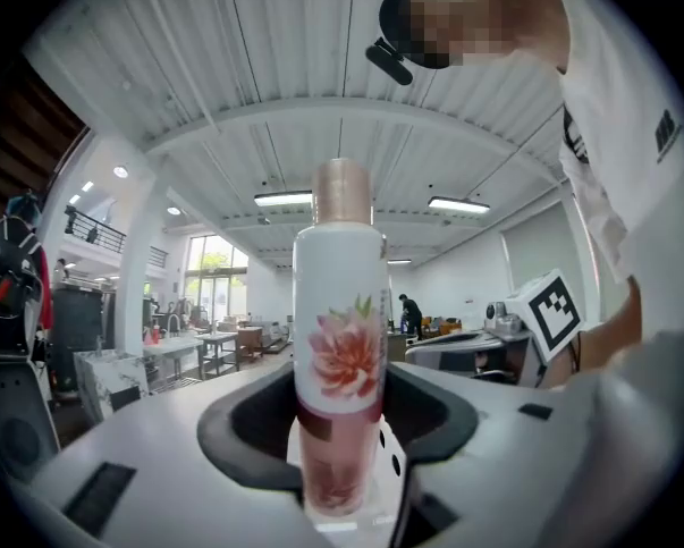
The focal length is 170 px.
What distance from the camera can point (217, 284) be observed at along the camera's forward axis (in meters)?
5.399

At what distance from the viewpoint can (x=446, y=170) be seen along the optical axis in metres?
2.097

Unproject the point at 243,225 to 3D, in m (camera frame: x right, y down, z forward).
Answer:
(-1.909, -0.956, 2.977)

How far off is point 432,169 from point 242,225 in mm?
3417

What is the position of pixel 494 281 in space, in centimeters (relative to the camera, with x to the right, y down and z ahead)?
(374.2, 17.9, 340.4)

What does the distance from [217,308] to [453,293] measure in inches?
316.83

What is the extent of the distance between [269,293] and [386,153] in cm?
541.9

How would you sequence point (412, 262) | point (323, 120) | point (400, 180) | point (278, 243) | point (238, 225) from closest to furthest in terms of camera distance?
point (323, 120)
point (400, 180)
point (238, 225)
point (278, 243)
point (412, 262)

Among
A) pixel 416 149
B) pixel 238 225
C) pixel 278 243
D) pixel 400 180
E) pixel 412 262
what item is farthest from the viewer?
pixel 412 262

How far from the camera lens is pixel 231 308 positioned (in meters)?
5.394

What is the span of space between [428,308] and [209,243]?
8.684 metres

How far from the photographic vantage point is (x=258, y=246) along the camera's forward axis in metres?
4.589

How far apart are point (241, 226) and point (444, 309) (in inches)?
246.64

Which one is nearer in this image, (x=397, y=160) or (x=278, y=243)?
(x=397, y=160)

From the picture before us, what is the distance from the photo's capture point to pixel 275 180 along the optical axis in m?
2.233

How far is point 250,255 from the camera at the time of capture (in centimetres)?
445.4

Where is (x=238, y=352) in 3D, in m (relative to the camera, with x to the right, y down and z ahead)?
(-2.026, 1.537, 2.866)

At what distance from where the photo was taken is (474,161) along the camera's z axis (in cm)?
183.5

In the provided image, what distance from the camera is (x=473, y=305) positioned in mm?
3911

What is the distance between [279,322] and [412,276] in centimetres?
542.7

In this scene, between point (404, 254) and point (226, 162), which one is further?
point (404, 254)

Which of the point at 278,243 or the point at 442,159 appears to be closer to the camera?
the point at 442,159

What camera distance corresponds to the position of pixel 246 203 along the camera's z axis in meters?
2.641
